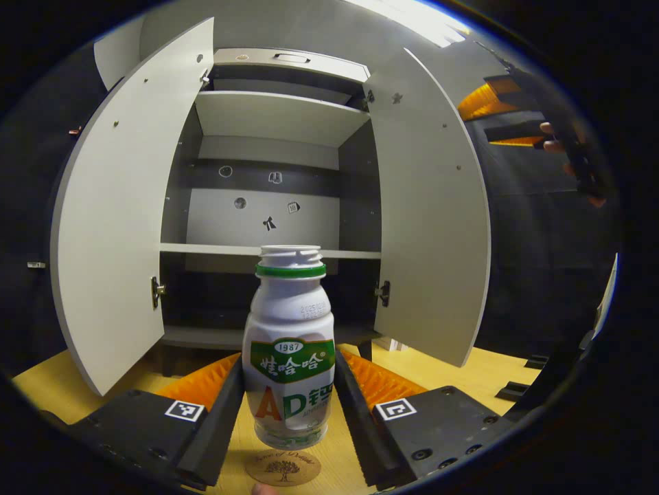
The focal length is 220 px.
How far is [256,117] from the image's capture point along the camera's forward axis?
544mm

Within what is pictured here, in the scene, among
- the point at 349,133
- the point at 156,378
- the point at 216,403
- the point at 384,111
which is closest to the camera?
the point at 216,403

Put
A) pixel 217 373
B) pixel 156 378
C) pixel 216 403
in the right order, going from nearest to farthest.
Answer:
pixel 216 403 < pixel 217 373 < pixel 156 378

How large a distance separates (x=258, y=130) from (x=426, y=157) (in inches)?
22.22

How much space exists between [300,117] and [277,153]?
180mm

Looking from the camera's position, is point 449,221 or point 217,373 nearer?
point 217,373

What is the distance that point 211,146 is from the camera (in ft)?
1.94

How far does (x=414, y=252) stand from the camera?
1.344ft

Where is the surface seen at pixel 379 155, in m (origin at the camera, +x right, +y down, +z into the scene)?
(0.142, -0.270, 0.523)

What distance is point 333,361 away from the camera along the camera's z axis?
0.12m

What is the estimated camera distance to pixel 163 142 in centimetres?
25.8

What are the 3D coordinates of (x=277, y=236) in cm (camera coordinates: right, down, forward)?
(-16.5, -3.9, 68.7)

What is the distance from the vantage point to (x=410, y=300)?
0.40m

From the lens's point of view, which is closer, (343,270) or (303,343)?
(303,343)

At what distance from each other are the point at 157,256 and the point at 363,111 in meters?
0.69

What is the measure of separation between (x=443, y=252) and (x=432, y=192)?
0.411 ft

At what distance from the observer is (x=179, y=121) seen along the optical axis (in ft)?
0.99

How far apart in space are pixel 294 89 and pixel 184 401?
893 millimetres

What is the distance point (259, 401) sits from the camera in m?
0.10

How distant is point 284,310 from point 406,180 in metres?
0.43

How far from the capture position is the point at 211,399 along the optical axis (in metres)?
0.08

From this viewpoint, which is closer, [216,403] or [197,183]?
[216,403]

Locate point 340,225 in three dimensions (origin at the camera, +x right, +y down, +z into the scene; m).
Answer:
(0.039, -0.090, 0.780)
